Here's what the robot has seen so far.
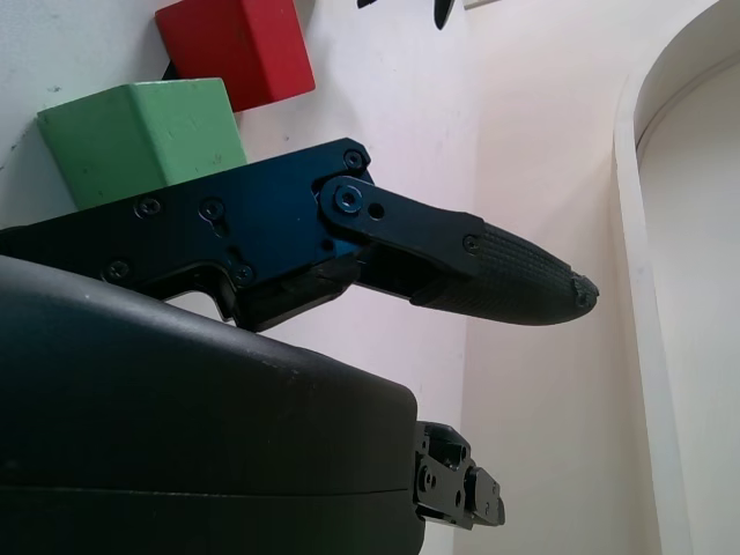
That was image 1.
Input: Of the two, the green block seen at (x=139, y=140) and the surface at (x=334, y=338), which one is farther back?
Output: My answer is the surface at (x=334, y=338).
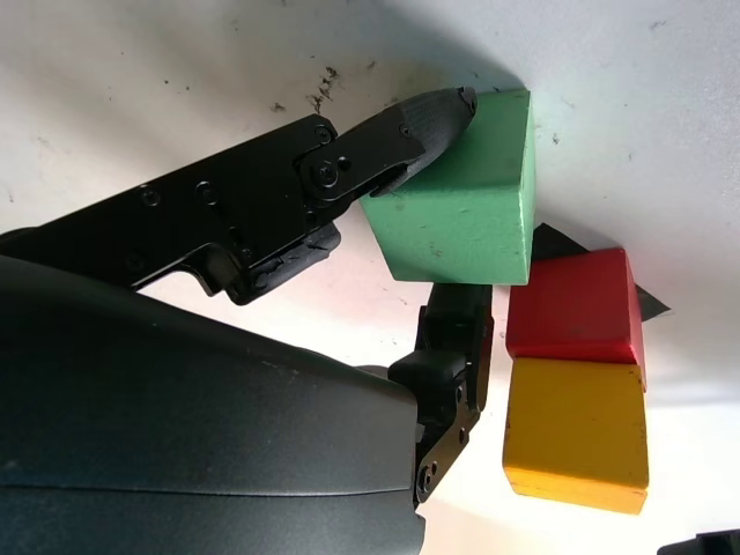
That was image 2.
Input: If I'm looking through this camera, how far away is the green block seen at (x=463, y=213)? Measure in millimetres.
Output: The green block seen at (x=463, y=213) sits about 126 mm away.
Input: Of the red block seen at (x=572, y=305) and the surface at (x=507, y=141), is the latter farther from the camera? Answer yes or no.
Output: no
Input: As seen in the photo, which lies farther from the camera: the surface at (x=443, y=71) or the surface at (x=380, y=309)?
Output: The surface at (x=380, y=309) is further.
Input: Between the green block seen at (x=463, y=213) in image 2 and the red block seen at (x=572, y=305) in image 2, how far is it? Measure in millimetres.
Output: That's roughly 91 mm.
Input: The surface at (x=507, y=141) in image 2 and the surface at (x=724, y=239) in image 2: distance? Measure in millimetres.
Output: About 119 mm, straight-line.
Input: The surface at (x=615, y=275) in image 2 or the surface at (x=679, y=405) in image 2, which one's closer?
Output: It's the surface at (x=615, y=275) in image 2.
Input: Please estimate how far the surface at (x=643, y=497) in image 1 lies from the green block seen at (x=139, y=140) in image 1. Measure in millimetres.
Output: That's roughly 687 mm.
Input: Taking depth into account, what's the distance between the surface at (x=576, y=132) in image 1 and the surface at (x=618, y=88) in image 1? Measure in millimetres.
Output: 161 mm
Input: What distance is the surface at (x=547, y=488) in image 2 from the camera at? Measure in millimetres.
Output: Somewhere near 170 mm.
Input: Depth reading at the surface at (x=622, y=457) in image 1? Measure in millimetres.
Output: Depth: 630 mm.
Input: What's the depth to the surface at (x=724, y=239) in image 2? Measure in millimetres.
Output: Depth: 182 mm.
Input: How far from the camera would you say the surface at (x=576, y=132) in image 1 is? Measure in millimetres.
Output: It's about 974 mm away.
